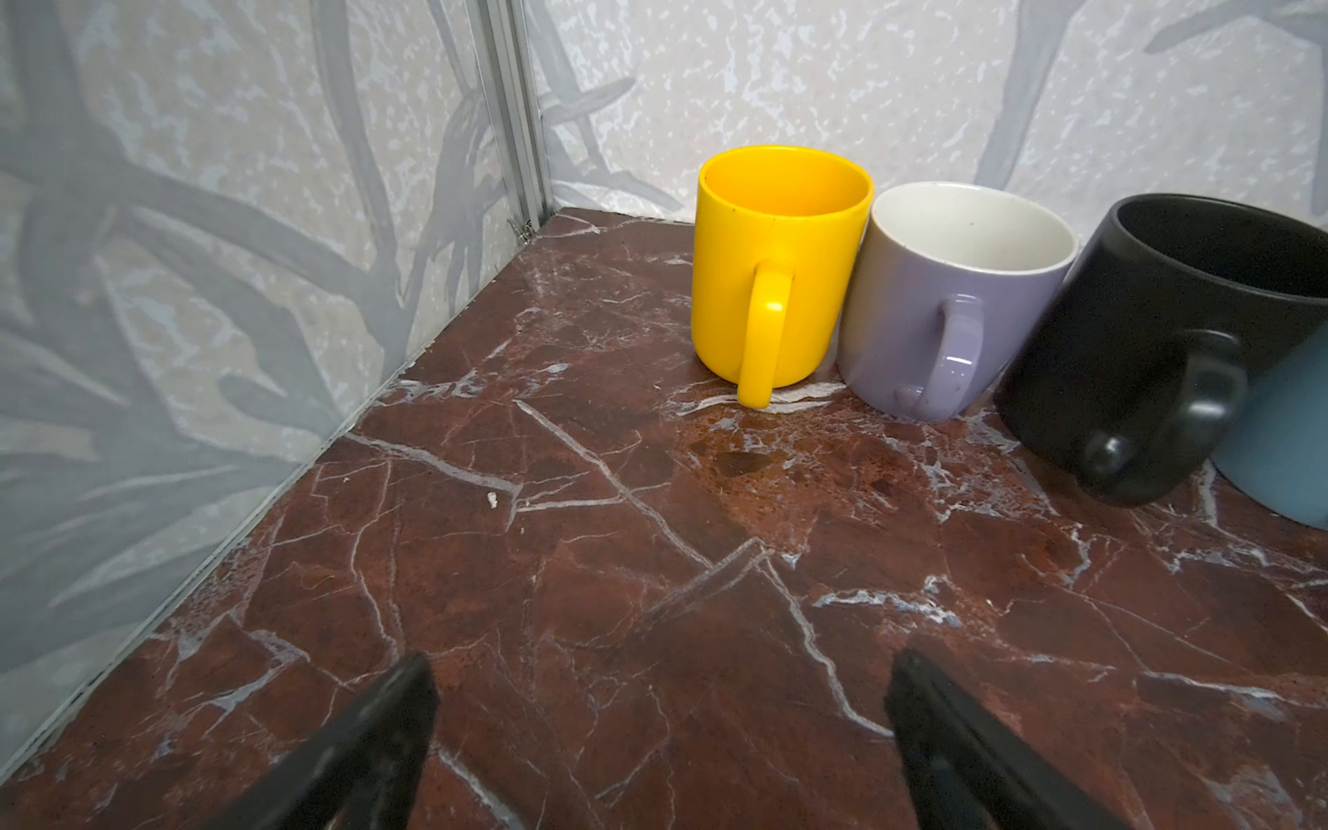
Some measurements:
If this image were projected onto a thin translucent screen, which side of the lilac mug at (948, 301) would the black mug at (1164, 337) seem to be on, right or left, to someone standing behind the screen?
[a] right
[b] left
b
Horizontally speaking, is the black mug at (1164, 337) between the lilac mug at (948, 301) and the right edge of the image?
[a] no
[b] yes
b
